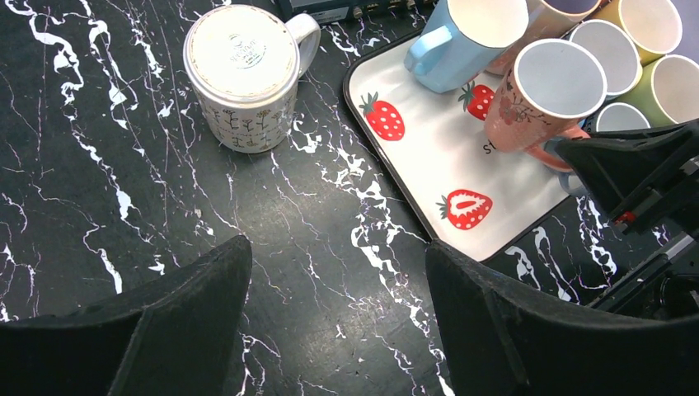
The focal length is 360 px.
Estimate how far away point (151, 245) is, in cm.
33.7
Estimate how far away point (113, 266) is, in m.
0.327
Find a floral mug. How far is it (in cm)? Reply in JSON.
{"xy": [551, 91], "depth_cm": 35.2}
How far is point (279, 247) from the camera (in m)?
0.360
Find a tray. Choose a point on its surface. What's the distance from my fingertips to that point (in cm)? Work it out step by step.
Where the fingertips would meet: pixel (337, 244), depth: about 14.9 cm
Tray: pixel (481, 193), depth: about 41.2 cm
Ahead = object depth - fingertip depth = 41.2 - 14.9 = 26.3 cm
Right of the fingertips: about 16.3 cm
Down from the fingertips: about -2.7 cm
Straight-line distance = sqrt(ahead^2 + right^2 + down^2) = sqrt(26.3^2 + 16.3^2 + (-2.7)^2) = 31.1 cm
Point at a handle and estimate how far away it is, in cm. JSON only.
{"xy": [423, 55], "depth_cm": 32.0}
